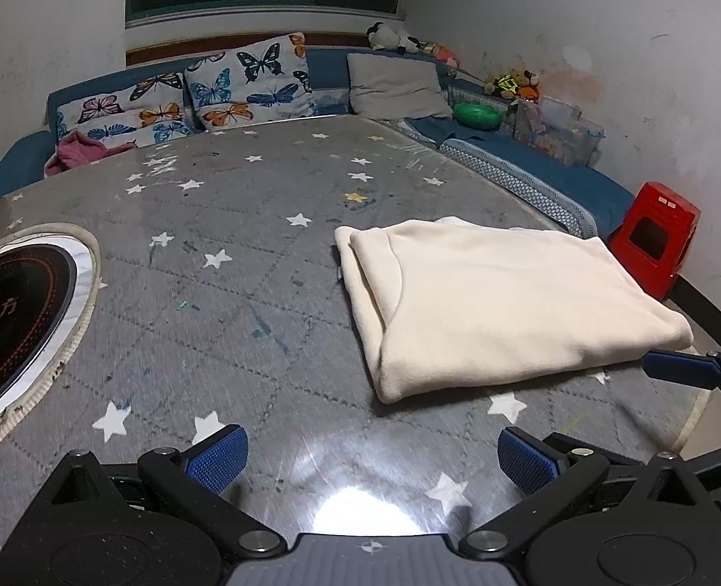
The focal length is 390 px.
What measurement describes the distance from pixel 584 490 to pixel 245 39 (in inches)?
100.98

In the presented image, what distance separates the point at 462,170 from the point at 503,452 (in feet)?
1.434

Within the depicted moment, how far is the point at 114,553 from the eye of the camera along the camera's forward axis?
4.4 centimetres

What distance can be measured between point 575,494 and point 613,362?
224 mm

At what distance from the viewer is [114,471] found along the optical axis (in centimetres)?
8.3

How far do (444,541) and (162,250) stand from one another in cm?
30.7

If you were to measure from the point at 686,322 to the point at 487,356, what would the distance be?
21.5 cm

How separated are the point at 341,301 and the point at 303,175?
8.51 inches

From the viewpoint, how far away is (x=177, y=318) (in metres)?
0.238

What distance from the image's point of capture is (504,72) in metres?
2.067

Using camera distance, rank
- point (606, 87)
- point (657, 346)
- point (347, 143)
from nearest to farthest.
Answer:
point (657, 346) < point (347, 143) < point (606, 87)

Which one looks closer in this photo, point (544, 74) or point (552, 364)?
point (552, 364)

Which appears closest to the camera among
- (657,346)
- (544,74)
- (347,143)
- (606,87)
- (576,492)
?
(576,492)

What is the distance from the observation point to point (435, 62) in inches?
84.85

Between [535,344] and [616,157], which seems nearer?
[535,344]

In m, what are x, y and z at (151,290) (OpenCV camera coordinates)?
(-0.152, -0.005, 0.256)

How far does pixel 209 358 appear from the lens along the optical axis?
0.715ft

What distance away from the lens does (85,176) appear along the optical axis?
42.3cm

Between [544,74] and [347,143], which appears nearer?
[347,143]

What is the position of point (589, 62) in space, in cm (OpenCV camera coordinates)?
(120.5, -129.2, 156.9)

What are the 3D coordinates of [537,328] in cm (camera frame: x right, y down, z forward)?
(11.1, 2.1, 22.7)

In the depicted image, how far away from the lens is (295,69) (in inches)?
67.53

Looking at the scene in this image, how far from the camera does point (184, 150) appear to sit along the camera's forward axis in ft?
1.584
